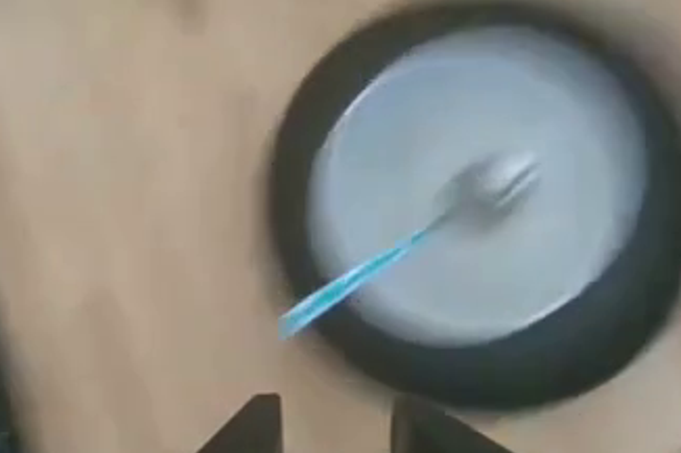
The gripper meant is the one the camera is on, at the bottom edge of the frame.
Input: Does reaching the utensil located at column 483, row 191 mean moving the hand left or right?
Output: right
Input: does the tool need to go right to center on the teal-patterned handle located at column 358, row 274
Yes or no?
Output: Yes.
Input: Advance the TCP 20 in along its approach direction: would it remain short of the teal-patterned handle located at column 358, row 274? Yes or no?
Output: No.
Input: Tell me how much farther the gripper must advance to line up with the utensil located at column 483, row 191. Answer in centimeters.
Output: 31.3
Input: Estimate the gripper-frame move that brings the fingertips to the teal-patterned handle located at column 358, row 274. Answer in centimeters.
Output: 3.8 to the right, 6.2 down, 30.3 forward
